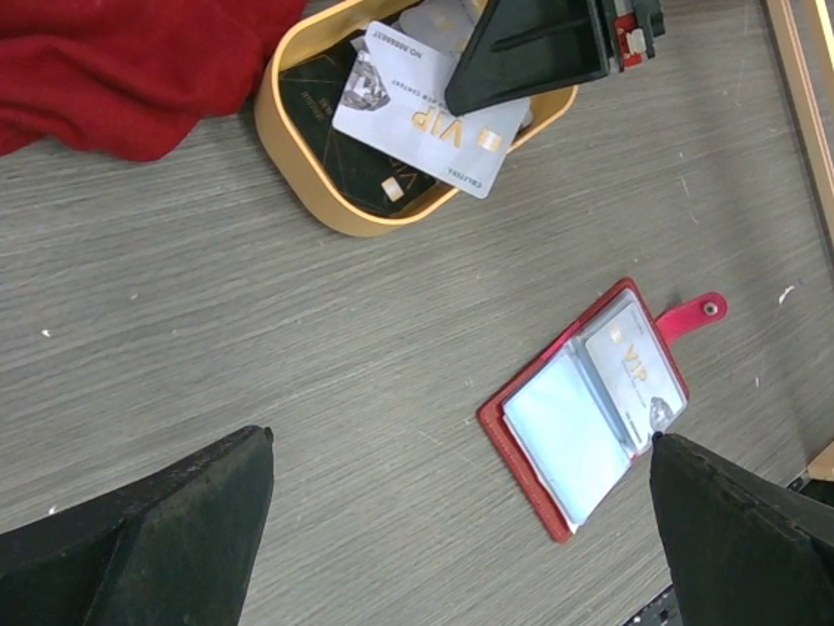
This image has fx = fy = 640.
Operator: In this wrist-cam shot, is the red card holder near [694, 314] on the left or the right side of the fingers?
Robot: Right
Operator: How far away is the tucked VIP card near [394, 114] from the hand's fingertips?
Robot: 221 millimeters
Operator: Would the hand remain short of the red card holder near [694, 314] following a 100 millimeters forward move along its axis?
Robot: Yes
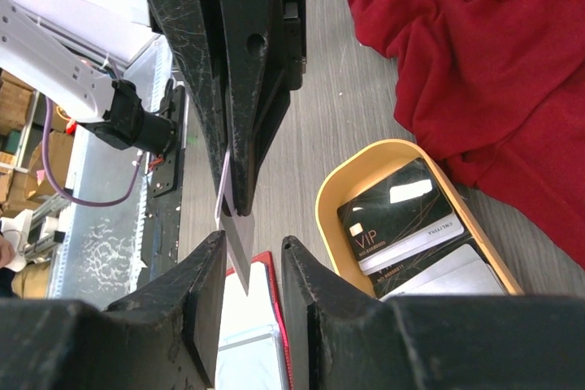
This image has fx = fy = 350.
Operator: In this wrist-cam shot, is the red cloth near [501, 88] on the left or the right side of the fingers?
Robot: Right
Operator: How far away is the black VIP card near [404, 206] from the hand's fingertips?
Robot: 176 millimeters
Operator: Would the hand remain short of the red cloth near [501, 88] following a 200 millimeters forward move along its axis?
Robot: No
